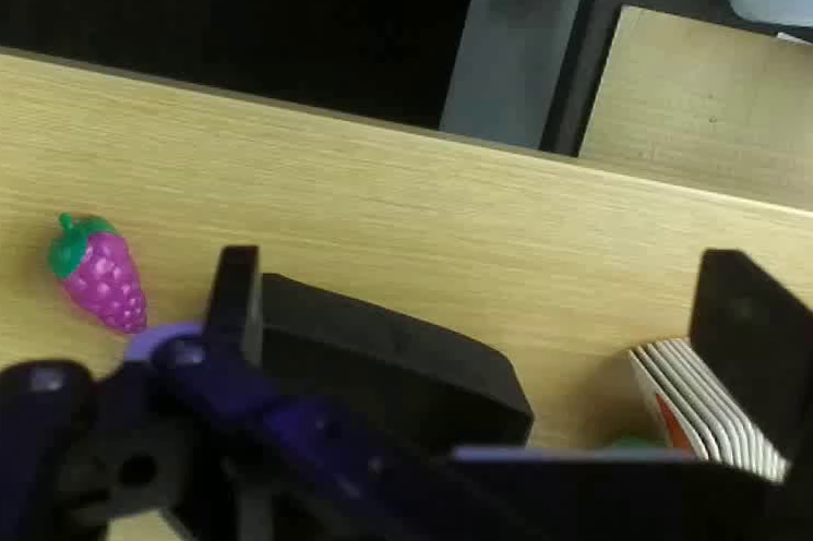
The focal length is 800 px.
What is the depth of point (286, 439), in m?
0.090
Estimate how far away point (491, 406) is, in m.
0.432
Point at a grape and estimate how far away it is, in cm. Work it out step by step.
Pixel: (106, 279)
Edges: (62, 288), (134, 260)
Size in pixels = sqrt((134 - 62)**2 + (288 - 260)**2) = 77 px
True size ~ 4.0 cm
Depth = focal length * true size / size in pixels = 800 * 4.0 / 77 = 41.6 cm
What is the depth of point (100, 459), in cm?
11.0
